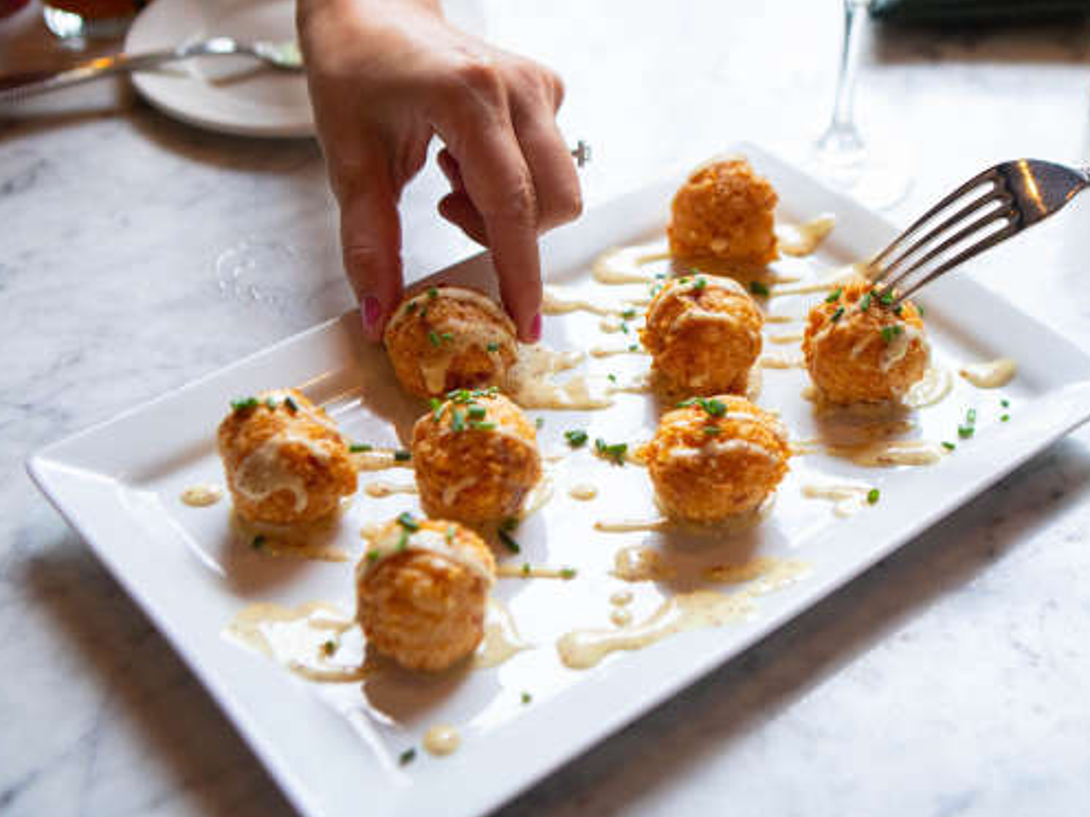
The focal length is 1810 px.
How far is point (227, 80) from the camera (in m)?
0.74
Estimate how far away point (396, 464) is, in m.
0.58
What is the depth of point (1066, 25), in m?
0.84
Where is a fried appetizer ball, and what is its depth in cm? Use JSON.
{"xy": [423, 591], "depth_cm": 50.1}
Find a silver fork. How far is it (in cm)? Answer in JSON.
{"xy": [1062, 183], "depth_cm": 62.0}
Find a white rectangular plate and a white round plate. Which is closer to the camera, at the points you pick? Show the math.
White rectangular plate: pixel (565, 701), depth ~ 50.2 cm
White round plate: pixel (240, 75), depth ~ 74.4 cm
Compare the depths: 50.2 < 74.4
Closer: white rectangular plate
